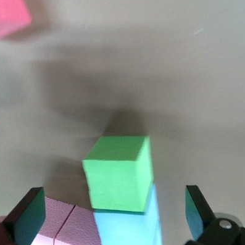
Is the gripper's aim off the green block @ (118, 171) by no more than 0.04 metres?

yes

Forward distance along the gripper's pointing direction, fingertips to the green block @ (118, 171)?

3.0 inches

